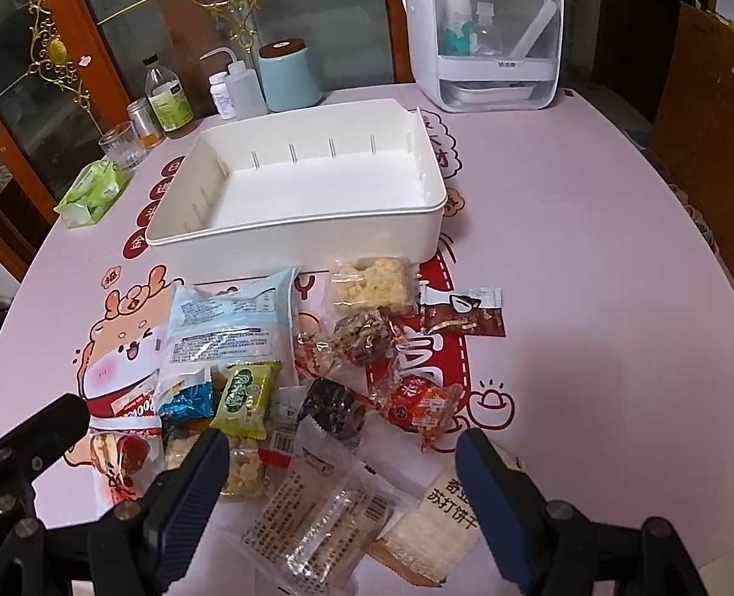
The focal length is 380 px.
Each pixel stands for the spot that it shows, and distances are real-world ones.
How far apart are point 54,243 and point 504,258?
751 mm

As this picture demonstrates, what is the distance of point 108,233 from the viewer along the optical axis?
0.51 metres

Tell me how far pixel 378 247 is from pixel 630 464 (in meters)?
0.32

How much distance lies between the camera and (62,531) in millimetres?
57

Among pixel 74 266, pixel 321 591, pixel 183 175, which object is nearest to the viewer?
pixel 321 591

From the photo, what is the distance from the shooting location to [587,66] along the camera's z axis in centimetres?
227.0

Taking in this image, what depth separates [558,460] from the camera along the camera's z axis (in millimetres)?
265

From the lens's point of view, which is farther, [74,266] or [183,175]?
[74,266]

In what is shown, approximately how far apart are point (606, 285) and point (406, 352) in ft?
0.79

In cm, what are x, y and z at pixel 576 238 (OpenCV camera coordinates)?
(25.3, -7.6, 40.4)

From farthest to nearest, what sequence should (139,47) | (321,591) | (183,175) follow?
(139,47)
(183,175)
(321,591)

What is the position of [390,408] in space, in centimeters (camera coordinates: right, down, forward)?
(1.9, 8.6, 28.7)

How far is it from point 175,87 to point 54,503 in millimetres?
728

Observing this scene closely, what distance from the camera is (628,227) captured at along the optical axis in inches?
16.25

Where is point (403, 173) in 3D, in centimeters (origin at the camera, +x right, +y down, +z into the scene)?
(5.0, -16.9, 49.4)

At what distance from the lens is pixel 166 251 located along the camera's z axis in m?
0.35

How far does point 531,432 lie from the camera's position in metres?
0.28

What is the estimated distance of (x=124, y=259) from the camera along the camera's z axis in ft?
1.52

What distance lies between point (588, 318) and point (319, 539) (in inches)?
12.60

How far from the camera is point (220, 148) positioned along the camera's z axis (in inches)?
19.80

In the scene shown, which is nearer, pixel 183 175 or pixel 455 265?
pixel 455 265

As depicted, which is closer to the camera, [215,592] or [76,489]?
[215,592]

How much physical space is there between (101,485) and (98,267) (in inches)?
13.83
